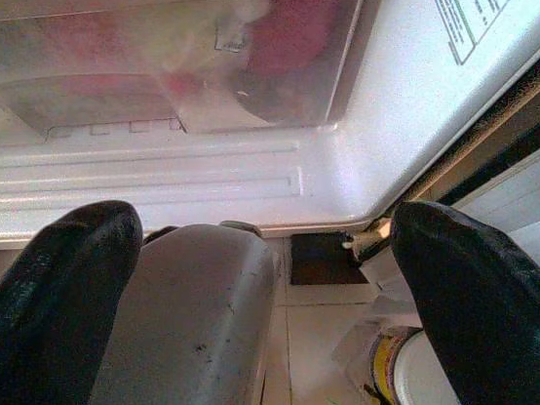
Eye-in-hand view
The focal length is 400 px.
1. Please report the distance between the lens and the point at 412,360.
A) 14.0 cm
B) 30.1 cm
B
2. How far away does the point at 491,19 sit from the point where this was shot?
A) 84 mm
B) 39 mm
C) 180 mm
C
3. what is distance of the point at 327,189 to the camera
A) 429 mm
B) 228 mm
A
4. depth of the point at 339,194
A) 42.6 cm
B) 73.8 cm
A
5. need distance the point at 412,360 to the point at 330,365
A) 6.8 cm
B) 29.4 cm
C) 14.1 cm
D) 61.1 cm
B
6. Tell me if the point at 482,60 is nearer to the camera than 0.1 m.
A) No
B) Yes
A
